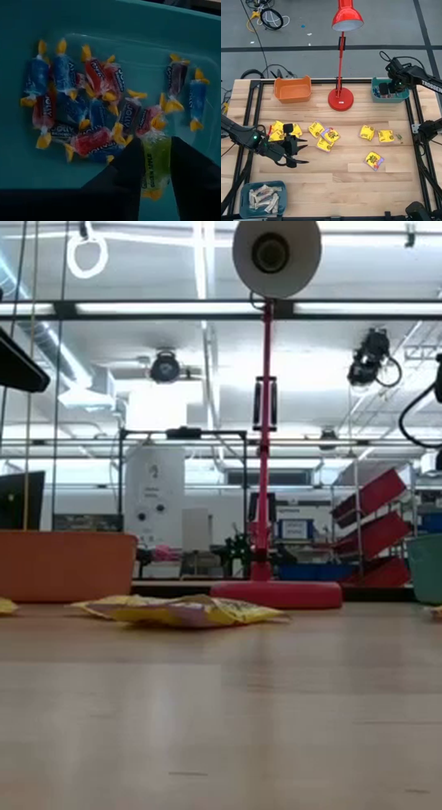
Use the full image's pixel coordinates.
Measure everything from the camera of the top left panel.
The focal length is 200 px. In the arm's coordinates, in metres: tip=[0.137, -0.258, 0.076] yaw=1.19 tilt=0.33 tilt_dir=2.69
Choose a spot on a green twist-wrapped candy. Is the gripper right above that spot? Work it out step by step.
Green twist-wrapped candy: at (155, 165)
Spot straight below the gripper: (151, 145)
Gap right in the picture ≈ 0.001 m
Gap up in the picture ≈ -0.007 m
Picture right, in the arm's axes = (cos(yaw), sin(yaw)) = (cos(1.19), sin(1.19)) = (0.372, 0.928)
Picture up, in the arm's axes = (-sin(yaw), cos(yaw)) = (-0.928, 0.372)
Move = gap right * picture right + gap up * picture up = 0.001 * (0.372, 0.928) + (-0.007) * (-0.928, 0.372) = (0.007, -0.002) m
Target = tip + move = (0.137, -0.258) + (0.007, -0.002) = (0.144, -0.260) m
Distance to move = sqrt(0.007^2 + (-0.002)^2) = 0.007 m
Lined up (within 0.02 m)? 0.007 < 0.02, so yes
